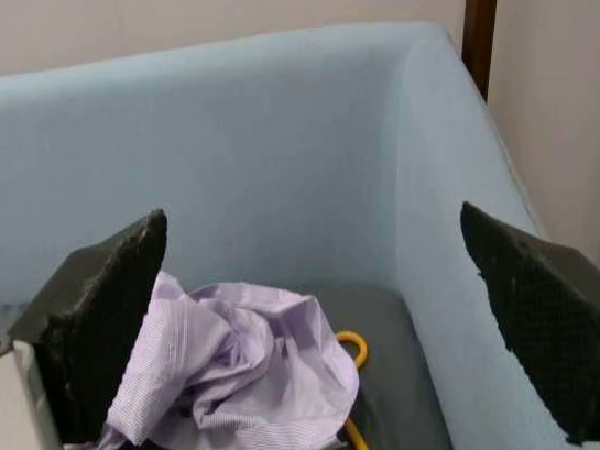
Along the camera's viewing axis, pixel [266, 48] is 0.69 m out.
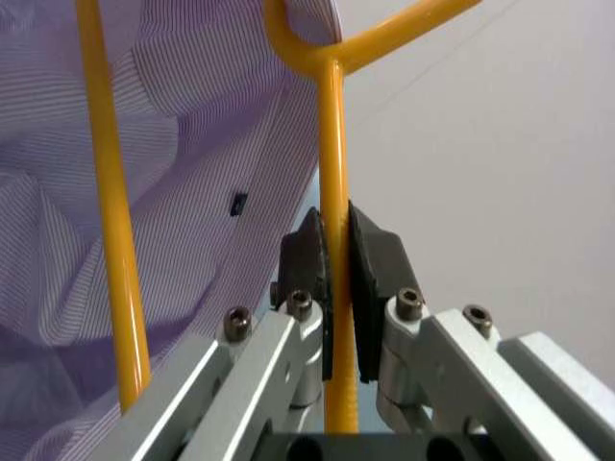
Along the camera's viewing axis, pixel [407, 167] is 0.66 m out.
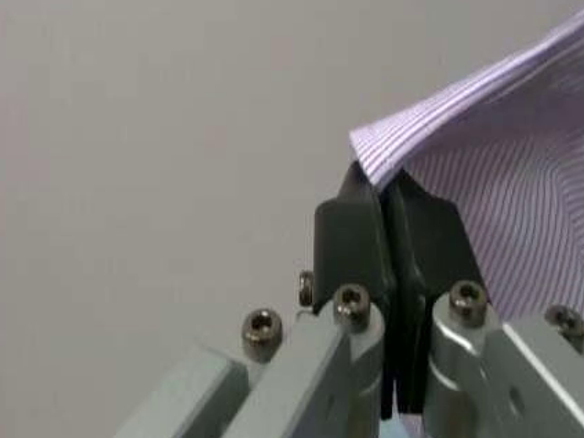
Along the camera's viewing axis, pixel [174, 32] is 0.60 m out.
